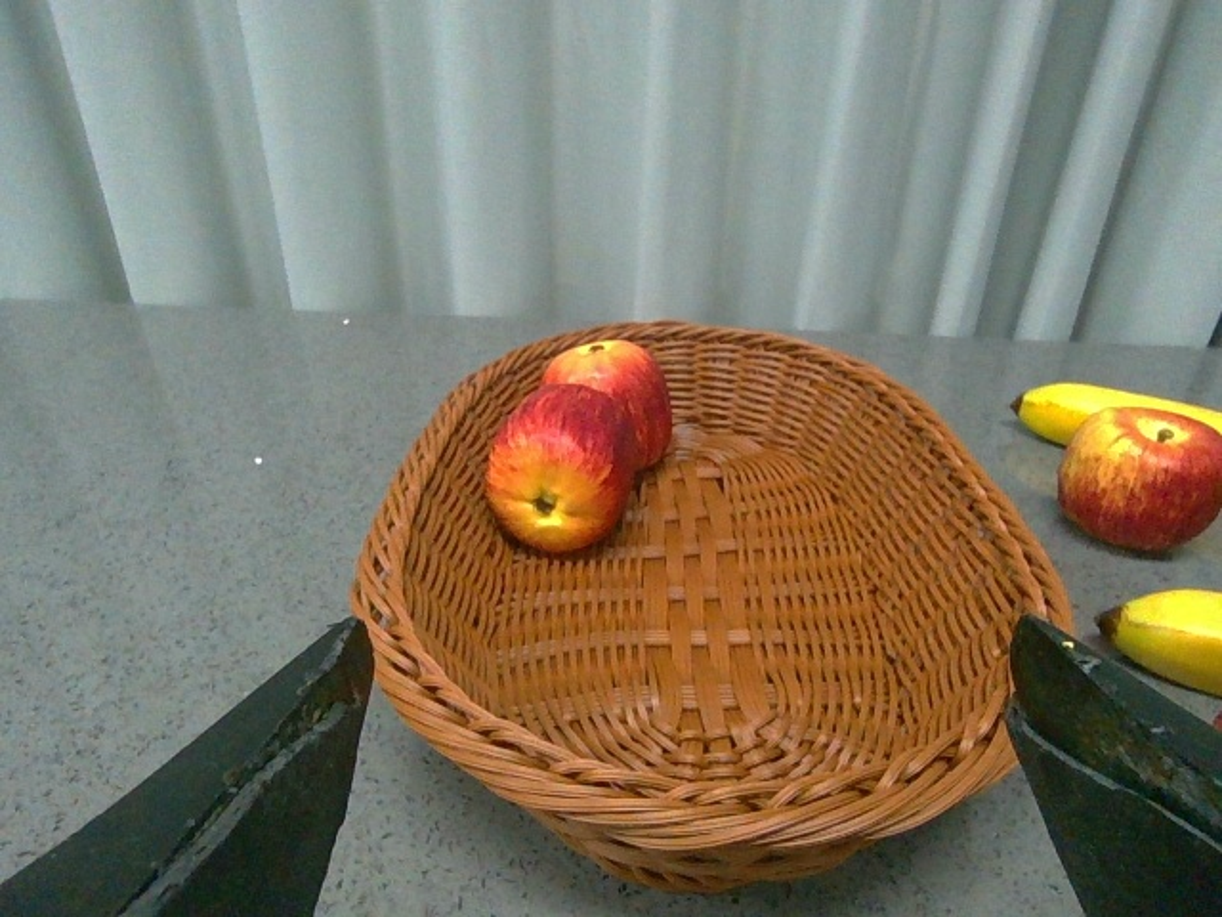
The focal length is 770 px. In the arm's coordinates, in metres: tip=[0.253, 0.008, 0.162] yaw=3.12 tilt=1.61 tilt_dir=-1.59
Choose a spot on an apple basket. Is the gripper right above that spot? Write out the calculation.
Apple basket: pixel (739, 692)
Where the gripper would land: below the picture
Gap right in the picture ≈ 0.041 m
Gap up in the picture ≈ 0.127 m
Picture right, in the arm's axes = (cos(yaw), sin(yaw)) = (cos(3.12), sin(3.12)) = (-1.000, 0.022)
Picture up, in the arm's axes = (-sin(yaw), cos(yaw)) = (-0.022, -1.000)
Move = gap right × picture right + gap up × picture up = 0.041 × (-1.000, 0.022) + 0.127 × (-0.022, -1.000) = (-0.044, -0.126) m
Target = tip + move = (0.253, 0.008) + (-0.044, -0.126) = (0.209, -0.118) m
Distance to move = √((-0.044)² + (-0.126)²) = 0.133 m
Lined up (within 0.02 m)? 0.133 ≥ 0.02, so no
